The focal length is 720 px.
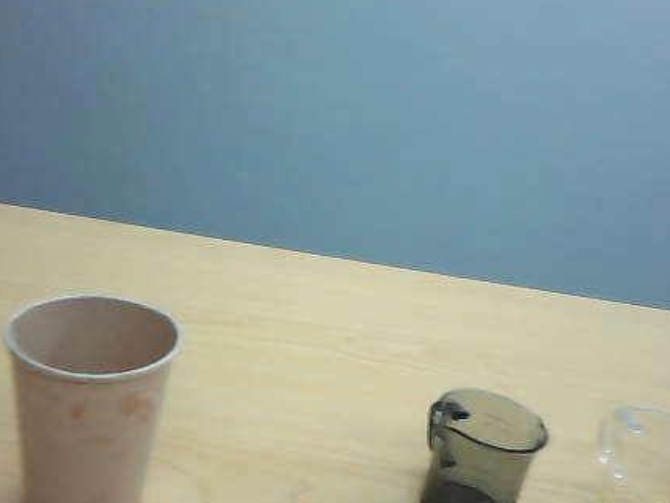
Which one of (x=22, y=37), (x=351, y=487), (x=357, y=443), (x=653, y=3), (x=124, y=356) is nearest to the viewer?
(x=124, y=356)

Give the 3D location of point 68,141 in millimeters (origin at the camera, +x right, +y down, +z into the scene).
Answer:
(-583, -239, 1592)

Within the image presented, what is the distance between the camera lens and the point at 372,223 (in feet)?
5.814

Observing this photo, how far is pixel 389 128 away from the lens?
1679 mm

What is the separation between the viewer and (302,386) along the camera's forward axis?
0.488 meters

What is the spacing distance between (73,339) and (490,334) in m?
0.397

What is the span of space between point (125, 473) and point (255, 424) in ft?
0.410

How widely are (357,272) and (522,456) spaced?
0.382 m

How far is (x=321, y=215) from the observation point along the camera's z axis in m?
1.742

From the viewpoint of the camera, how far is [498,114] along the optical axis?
67.53 inches

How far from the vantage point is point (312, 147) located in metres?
1.666

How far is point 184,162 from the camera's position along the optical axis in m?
1.636

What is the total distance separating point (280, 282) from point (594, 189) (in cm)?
140.6

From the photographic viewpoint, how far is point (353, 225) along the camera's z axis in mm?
1766

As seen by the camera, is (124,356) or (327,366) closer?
(124,356)

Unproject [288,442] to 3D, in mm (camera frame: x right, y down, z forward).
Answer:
(-28, 114, 425)

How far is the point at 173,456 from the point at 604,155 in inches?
65.09

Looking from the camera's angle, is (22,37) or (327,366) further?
(22,37)

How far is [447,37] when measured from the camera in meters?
1.623

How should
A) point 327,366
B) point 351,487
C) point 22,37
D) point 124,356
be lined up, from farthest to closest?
point 22,37, point 327,366, point 351,487, point 124,356

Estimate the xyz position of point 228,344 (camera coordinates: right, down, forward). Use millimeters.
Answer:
(-78, 68, 524)

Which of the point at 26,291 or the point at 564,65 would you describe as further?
the point at 564,65

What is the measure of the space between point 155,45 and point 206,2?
139mm
